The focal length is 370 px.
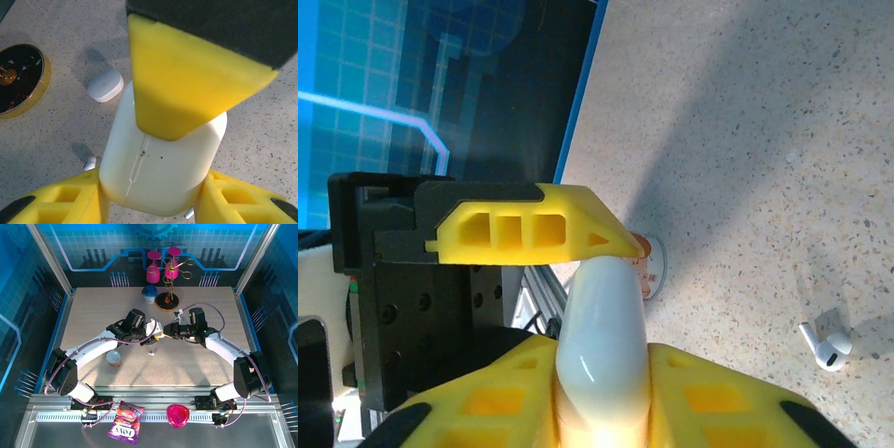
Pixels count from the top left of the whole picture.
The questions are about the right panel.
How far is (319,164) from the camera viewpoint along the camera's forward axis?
1.964 ft

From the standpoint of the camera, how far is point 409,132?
63.2 cm

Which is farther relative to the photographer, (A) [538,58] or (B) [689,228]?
(A) [538,58]

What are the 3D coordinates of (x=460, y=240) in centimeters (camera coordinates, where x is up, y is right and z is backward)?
(-0.4, -4.2, -11.3)

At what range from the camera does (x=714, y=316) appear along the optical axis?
0.306m

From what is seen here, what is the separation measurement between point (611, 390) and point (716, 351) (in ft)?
0.844

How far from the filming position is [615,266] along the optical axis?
10.3cm

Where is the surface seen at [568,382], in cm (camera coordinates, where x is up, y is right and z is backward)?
(-3.1, -0.6, -7.3)

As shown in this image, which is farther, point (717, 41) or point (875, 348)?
point (717, 41)

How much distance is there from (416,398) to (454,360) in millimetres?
92

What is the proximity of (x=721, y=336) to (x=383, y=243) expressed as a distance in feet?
0.858

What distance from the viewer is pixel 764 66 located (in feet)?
0.971

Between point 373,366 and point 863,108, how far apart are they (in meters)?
0.286

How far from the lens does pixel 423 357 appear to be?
136mm

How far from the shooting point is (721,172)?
323mm

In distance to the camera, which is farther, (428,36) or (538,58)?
(538,58)

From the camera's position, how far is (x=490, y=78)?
0.650 m

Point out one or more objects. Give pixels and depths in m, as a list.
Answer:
- earbud [826,347]: 0.211 m
